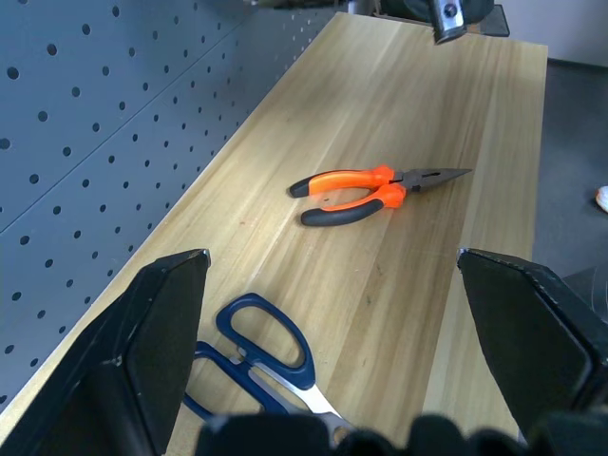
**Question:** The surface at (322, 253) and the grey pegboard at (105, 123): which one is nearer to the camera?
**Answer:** the grey pegboard at (105, 123)

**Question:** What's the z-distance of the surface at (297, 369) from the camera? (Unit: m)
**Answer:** 0.238 metres

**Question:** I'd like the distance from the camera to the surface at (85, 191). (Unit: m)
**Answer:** 0.234 metres

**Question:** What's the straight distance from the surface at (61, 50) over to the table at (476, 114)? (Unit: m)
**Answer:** 0.373 metres

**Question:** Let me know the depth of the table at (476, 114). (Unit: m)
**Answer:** 0.397 metres

